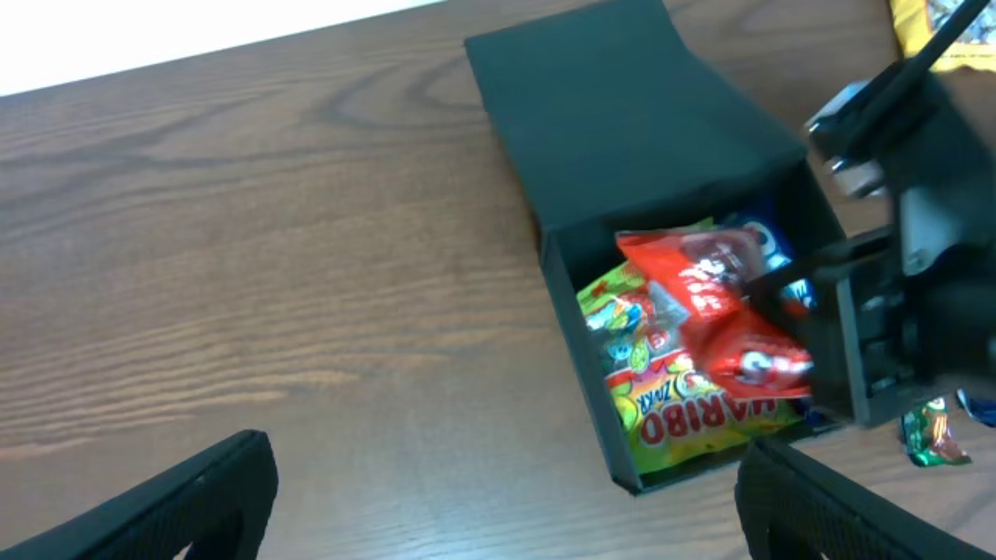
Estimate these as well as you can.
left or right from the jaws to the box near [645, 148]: right
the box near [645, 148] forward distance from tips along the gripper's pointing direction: 32.6 cm
